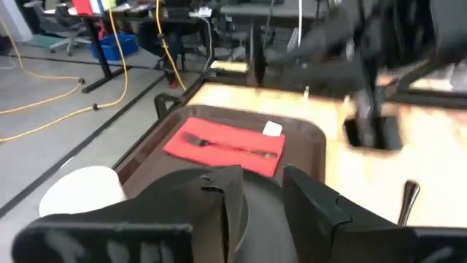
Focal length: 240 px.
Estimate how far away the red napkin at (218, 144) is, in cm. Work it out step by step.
Actual size ≈ 23.0 cm
Opposite edges: (173, 135), (279, 156)
Size in pixels = √((279 − 173)² + (156 − 135)²) = 108 px
Depth = focal length × actual size / size in pixels = 240 × 23.0 / 108 = 51.1 cm
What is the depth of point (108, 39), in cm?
317.5
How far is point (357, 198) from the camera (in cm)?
38.6
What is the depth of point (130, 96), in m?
2.461
